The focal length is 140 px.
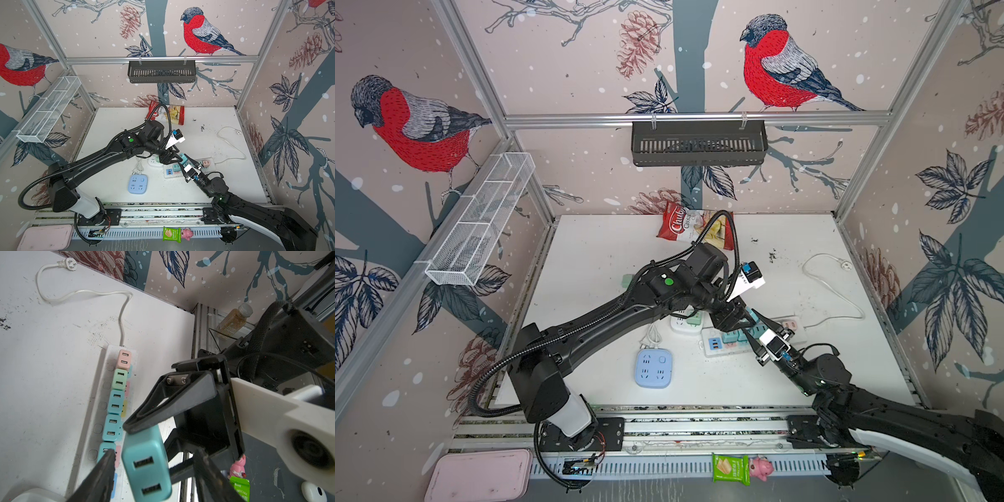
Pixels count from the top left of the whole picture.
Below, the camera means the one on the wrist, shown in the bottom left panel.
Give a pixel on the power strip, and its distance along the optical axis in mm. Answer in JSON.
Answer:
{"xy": [97, 416], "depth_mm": 273}

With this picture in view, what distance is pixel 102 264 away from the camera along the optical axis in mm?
483

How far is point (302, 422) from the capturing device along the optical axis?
0.283ft

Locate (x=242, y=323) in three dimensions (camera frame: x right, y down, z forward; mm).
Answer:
(234, -157, 468)

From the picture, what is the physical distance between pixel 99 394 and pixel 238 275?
536mm

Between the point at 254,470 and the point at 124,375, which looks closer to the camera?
the point at 124,375

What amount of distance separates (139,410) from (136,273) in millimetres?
541

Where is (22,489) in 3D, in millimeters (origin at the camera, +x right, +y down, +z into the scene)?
(-243, 176, 216)

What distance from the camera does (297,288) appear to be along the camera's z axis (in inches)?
19.61

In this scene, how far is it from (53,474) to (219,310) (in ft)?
2.266

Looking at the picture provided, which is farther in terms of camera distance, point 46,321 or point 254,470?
point 254,470

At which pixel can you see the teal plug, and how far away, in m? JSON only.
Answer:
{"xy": [145, 468], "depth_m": 0.087}

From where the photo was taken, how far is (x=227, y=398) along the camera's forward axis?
0.134 metres

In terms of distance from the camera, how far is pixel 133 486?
88 mm

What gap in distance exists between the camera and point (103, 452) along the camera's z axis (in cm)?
21.8

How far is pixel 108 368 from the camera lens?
0.315m

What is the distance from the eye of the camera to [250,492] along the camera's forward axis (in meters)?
0.361

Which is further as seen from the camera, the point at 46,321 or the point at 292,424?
the point at 46,321

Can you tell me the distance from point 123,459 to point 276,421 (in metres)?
0.109
